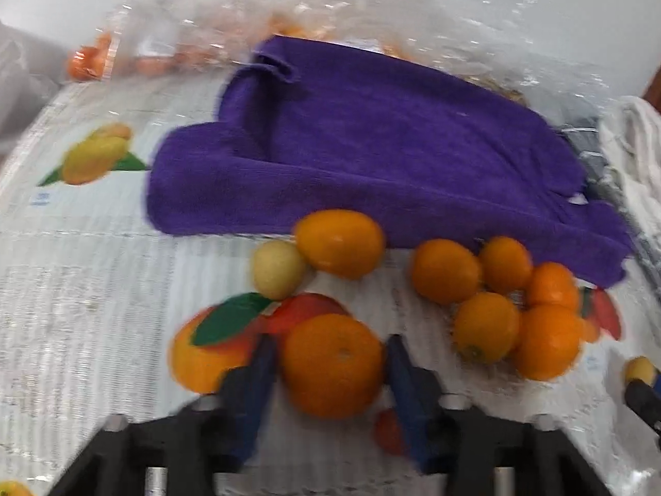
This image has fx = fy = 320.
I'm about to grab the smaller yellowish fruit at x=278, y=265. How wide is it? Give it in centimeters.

I'd put it at 2.4cm.

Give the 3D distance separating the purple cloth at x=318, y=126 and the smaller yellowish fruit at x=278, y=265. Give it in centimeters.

Roughly 13.1cm.

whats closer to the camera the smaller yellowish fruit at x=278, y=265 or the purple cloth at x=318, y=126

The closer one is the smaller yellowish fruit.

